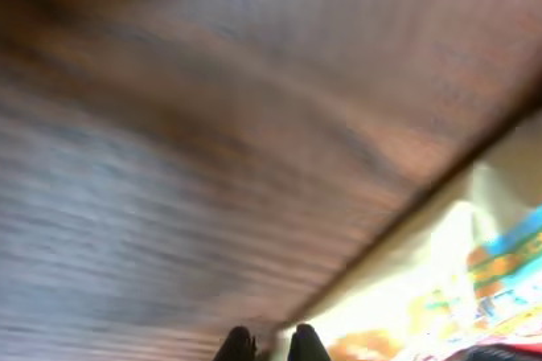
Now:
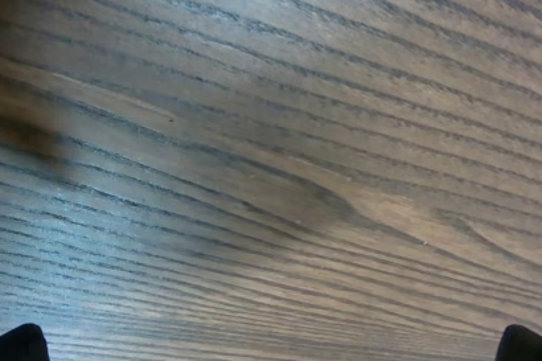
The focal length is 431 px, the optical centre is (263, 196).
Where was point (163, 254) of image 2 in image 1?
[119, 210]
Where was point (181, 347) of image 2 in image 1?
[152, 334]
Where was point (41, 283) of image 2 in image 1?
out of view
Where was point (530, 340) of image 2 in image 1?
on the gripper
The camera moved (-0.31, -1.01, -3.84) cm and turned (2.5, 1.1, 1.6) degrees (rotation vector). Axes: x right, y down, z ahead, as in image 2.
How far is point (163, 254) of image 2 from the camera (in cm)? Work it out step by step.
In image 1: (119, 210)
Lens distortion: small
With the camera's turn undone = (119, 210) rotated by (-2.5, -1.1, -1.6) degrees = (110, 233)
Disparity in x = 110 − 163 = -53 px
Pixels from centre = 110 − 263 = -153 px
Depth = (focal length × move right − pixels from centre × move ahead) ÷ disparity = (431 × (-0.31) − (-153) × (-3.84)) ÷ (-53) = (-133.61 − 587.52) ÷ (-53) = -721.13 ÷ (-53) = 13.6 cm
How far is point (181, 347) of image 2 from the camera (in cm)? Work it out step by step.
In image 1: (152, 334)
Lens distortion: small
With the camera's turn undone = (152, 334) rotated by (-2.5, -1.1, -1.6) degrees = (146, 359)
Disparity in x = 146 − 181 = -35 px
Pixels from centre = 146 − 263 = -117 px
Depth = (focal length × move right − pixels from centre × move ahead) ÷ disparity = (431 × (-0.31) − (-117) × (-3.84)) ÷ (-35) = (-133.61 − 449.28) ÷ (-35) = -582.89 ÷ (-35) = 16.7 cm
